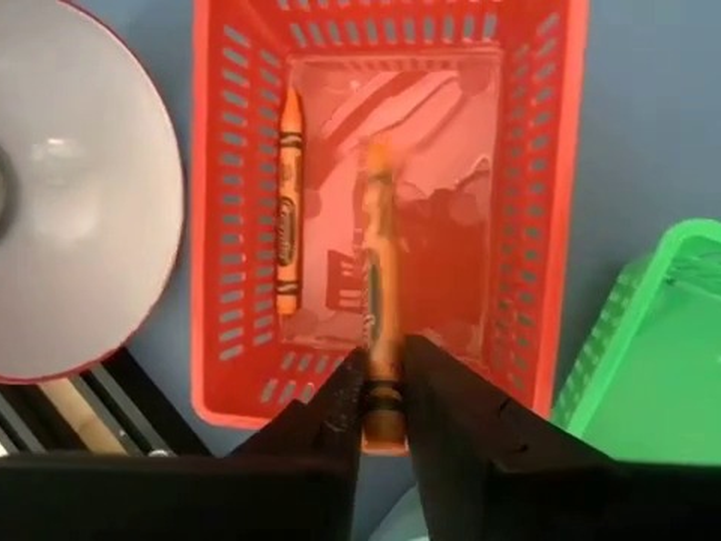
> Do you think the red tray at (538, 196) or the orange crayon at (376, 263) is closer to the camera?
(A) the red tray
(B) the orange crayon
(B)
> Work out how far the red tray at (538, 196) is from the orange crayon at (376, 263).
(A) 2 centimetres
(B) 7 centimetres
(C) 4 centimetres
(B)
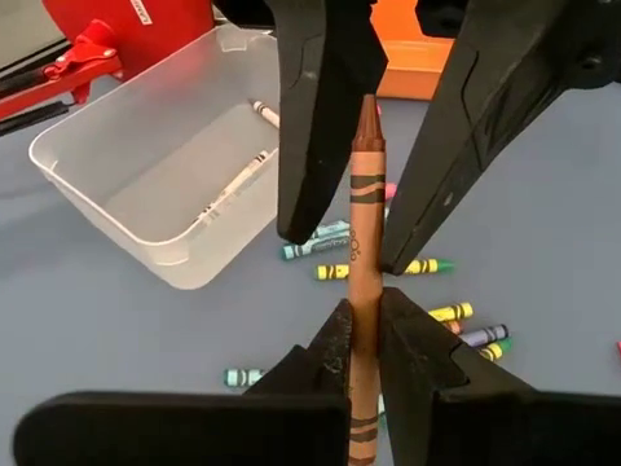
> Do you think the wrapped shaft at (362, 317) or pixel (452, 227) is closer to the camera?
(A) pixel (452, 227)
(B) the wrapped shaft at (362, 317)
(B)
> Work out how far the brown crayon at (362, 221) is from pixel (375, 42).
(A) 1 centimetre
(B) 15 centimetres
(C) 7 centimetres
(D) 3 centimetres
(C)
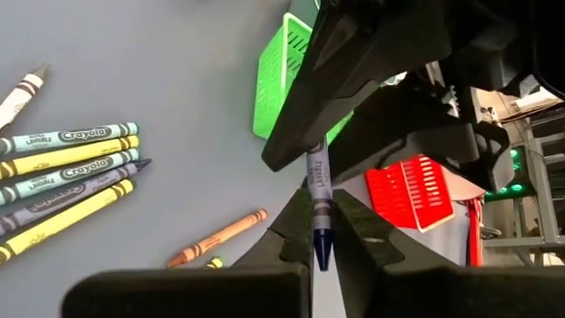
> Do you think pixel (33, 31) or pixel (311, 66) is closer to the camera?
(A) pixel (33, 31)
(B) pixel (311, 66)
(B)
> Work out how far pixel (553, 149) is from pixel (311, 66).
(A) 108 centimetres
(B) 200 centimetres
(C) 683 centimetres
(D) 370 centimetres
(D)
